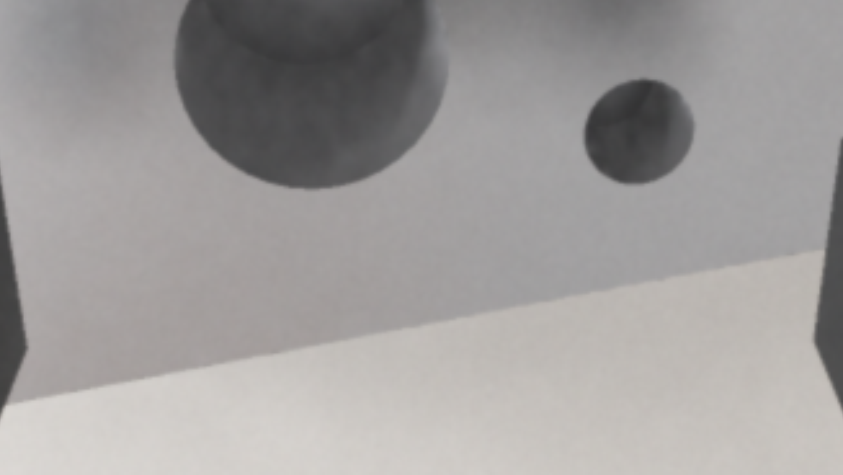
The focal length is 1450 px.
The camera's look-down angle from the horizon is 65 degrees.
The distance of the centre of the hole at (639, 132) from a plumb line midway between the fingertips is 3cm.
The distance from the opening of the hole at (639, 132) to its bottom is 2cm.
